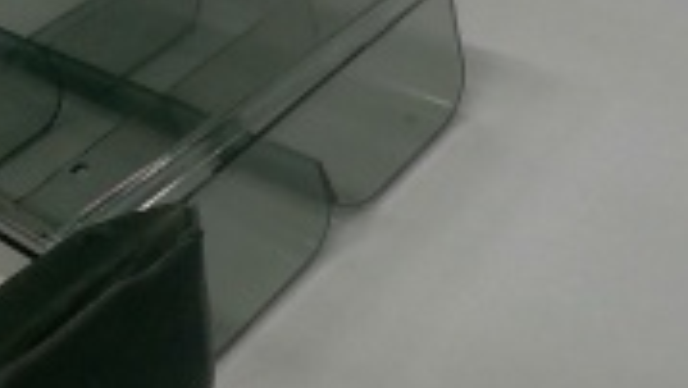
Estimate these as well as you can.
The point at (171, 163) lies at roughly 19cm from the camera.
Between the point at (440, 105) and the point at (286, 163), the nearer to the camera turns out to be the point at (286, 163).
Out of the point at (201, 163) and the point at (516, 86), the one further from the camera is the point at (516, 86).
Taking depth into account, the point at (440, 105) and the point at (382, 13) are 4cm apart.
The estimated distance from the point at (516, 86) to the point at (201, 163) is 11cm.
The real-world distance between the point at (171, 163) and the point at (286, 163) is approximately 3cm.
The estimated depth of the point at (382, 13) from the camera is 21cm.
The distance from the camera to the point at (589, 121) is 24cm.
